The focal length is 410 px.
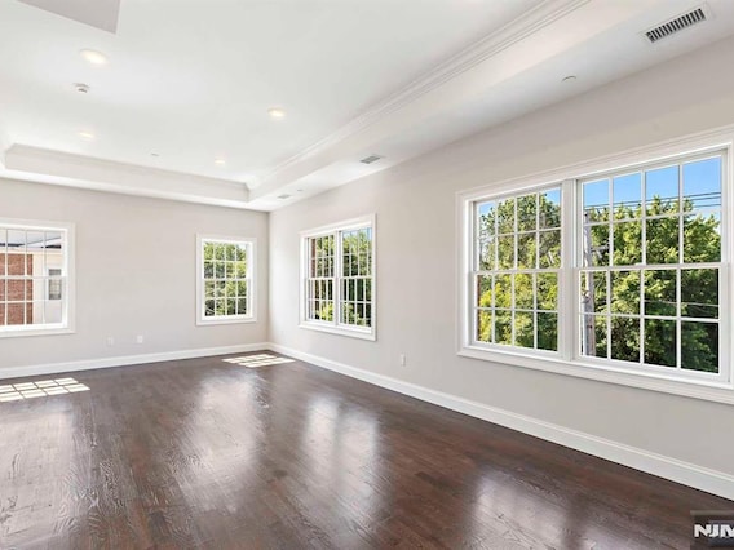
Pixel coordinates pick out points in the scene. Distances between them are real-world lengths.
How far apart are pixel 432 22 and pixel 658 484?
11.5 feet

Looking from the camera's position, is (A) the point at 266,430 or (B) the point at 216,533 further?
(A) the point at 266,430

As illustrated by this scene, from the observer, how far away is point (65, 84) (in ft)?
11.9

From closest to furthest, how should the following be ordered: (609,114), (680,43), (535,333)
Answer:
(680,43), (609,114), (535,333)

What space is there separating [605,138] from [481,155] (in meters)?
1.16

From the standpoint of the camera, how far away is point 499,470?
295 cm

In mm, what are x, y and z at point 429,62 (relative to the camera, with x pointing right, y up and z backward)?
(519, 1773, -3400)

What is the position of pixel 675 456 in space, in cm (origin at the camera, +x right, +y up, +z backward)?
(210, -124, -281)

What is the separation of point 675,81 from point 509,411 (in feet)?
9.50

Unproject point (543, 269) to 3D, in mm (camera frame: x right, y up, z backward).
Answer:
(1583, 52, -3689)

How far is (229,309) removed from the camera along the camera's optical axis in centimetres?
774

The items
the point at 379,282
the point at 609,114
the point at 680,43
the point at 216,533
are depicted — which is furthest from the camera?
the point at 379,282

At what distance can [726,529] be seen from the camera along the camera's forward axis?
7.55ft

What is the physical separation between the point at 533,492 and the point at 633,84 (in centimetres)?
298

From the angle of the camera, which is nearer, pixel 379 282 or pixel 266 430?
pixel 266 430

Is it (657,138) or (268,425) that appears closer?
(657,138)

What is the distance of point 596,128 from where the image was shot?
3.26m

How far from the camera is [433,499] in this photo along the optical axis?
2.54m

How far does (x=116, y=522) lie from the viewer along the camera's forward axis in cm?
225

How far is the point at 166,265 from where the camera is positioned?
6.93m

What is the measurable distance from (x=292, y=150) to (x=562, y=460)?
182 inches

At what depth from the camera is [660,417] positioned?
2887mm

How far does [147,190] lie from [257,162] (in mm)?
1875
